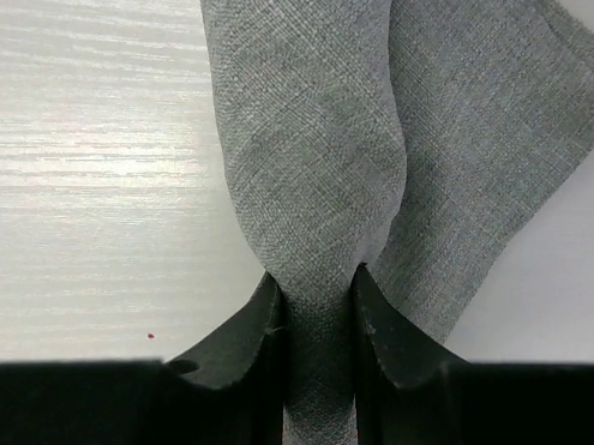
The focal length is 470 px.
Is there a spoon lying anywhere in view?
No, there is no spoon in view.
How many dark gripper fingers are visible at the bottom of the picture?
There are two dark gripper fingers at the bottom.
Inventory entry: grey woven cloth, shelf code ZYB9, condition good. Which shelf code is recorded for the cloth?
ZYB9
How far is the spot at (298, 125) away from the spot at (201, 254) in cm? Format: JSON
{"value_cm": 5.8}
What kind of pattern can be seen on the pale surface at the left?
It has faint horizontal streaks that look like wood grain.
Farther one, the spot at (384, 64) or the spot at (69, 263)? Format: JSON
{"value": "spot at (69, 263)"}
how far is the white table near (64, 102) from the napkin near (315, 102) in real life
[cm] Format: JSON
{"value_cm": 7.3}
